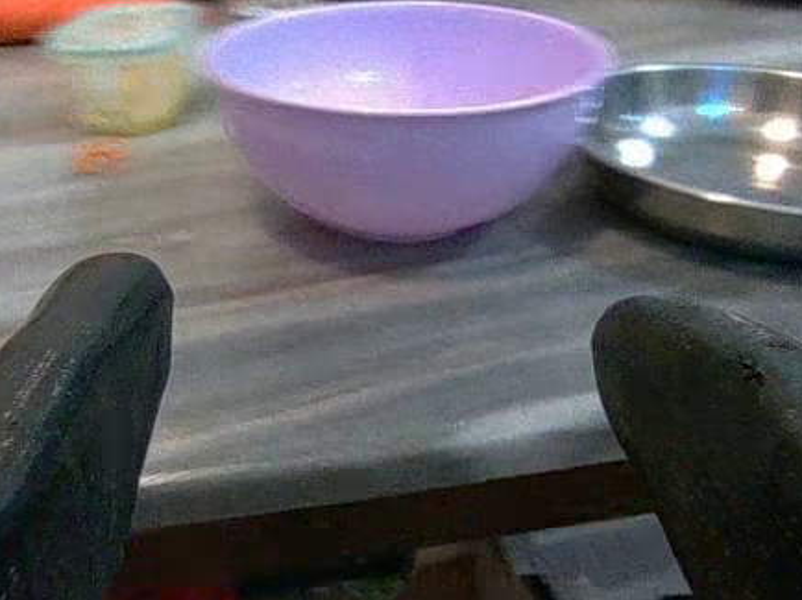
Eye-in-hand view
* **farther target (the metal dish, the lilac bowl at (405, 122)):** The metal dish.
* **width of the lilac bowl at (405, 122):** 11.5cm.
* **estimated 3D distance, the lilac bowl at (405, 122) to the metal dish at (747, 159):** 18.5cm.
